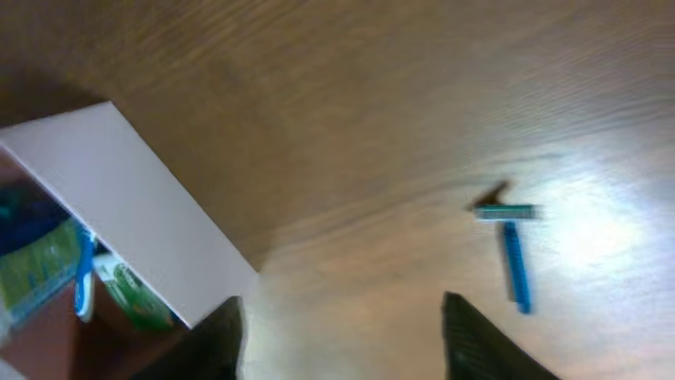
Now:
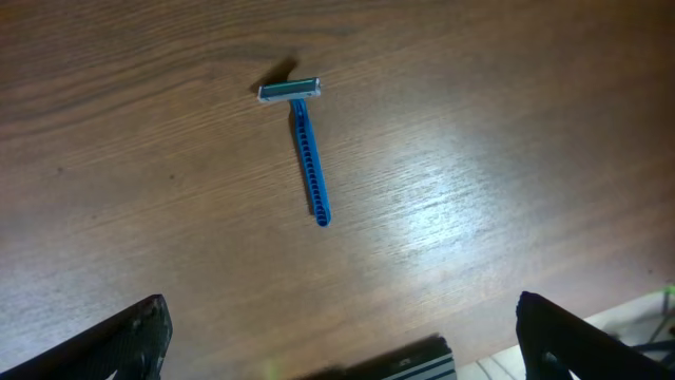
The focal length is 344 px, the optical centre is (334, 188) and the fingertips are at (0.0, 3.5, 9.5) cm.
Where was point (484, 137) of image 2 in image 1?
out of view
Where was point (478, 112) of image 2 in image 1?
out of view
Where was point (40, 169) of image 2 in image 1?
[306, 272]
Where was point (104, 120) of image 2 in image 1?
[352, 239]
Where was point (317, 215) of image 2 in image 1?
[517, 303]
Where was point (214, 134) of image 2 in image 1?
[434, 245]
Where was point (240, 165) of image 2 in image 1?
[452, 266]
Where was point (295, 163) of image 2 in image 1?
[500, 264]
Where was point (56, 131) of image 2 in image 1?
[318, 247]
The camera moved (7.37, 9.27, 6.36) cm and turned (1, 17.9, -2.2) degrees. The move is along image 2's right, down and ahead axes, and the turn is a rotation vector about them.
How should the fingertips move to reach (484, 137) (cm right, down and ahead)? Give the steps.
Same point in image 1: out of view, so can't triangulate
Estimated depth ≈ 28.3 cm
Right of the camera ≈ 12.5 cm
Down from the camera ≈ -4.2 cm
From the fingertips = (right, down, depth) − fingertips = (12.5, -4.2, 28.3) − (0.0, 3.5, 9.5) = (12.5, -7.7, 18.8) cm
Would the fingertips close on that exact spot? no
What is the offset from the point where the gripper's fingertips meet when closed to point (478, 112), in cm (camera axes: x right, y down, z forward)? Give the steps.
Same point in image 1: out of view, so can't triangulate
Estimated depth ≈ 27.3 cm
Right of the camera = (x − centre x) × depth / focal length = (478 − 334) × 27.3 / 344 = 11.4 cm
Down from the camera = (y − centre y) × depth / focal length = (112 − 188) × 27.3 / 344 = -6.0 cm
From the fingertips = (right, down, depth) − fingertips = (11.4, -6.0, 27.3) − (0.0, 3.5, 9.5) = (11.4, -9.5, 17.8) cm
Would the fingertips close on that exact spot? no
